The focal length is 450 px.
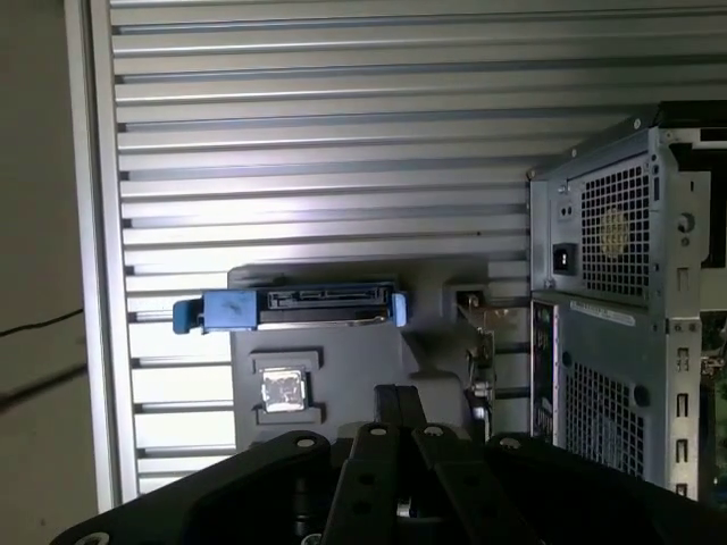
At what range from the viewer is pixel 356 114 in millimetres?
371

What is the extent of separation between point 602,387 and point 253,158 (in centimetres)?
30.7

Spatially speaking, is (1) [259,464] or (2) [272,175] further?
(2) [272,175]

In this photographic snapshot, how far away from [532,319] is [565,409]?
8.0 centimetres

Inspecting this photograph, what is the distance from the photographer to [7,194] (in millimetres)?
1170

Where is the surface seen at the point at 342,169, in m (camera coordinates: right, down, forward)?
(-0.018, -0.090, 0.374)

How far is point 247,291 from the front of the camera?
22.0cm

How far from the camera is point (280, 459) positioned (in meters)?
0.104

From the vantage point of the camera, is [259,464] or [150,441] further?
[150,441]

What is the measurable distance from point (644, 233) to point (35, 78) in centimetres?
144.9

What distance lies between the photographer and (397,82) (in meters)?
0.370

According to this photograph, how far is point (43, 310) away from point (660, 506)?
1421 millimetres

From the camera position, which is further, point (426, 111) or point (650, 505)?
point (426, 111)

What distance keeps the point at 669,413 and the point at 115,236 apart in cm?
40.3

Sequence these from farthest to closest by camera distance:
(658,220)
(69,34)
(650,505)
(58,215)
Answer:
1. (58,215)
2. (69,34)
3. (658,220)
4. (650,505)

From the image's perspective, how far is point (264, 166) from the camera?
1.224 ft

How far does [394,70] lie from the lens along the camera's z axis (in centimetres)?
37.0

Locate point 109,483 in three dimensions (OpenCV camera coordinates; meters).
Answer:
(-0.220, 0.178, 0.384)

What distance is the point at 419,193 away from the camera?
375mm

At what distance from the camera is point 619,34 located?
369 millimetres

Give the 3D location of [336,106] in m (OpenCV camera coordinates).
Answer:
(-0.023, -0.142, 0.371)

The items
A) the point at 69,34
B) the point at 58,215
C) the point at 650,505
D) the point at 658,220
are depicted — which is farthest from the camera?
the point at 58,215

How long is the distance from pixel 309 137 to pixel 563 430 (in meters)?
0.298
